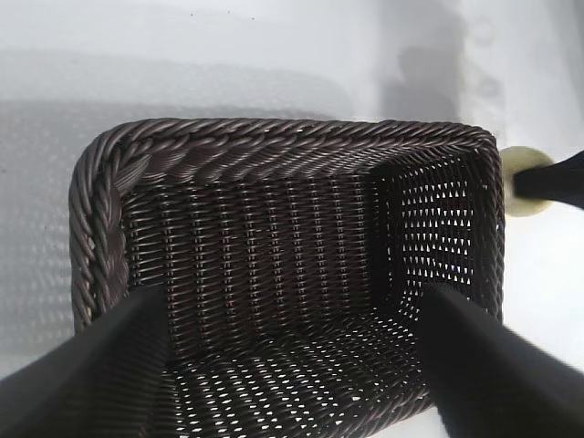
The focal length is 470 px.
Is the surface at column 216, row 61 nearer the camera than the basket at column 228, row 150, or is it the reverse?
basket at column 228, row 150
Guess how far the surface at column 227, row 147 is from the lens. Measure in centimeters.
23.0
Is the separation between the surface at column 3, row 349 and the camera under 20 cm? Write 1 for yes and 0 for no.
0
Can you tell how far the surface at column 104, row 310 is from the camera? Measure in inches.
7.9
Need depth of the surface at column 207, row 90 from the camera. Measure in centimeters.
32.5
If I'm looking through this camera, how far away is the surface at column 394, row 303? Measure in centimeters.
38.8
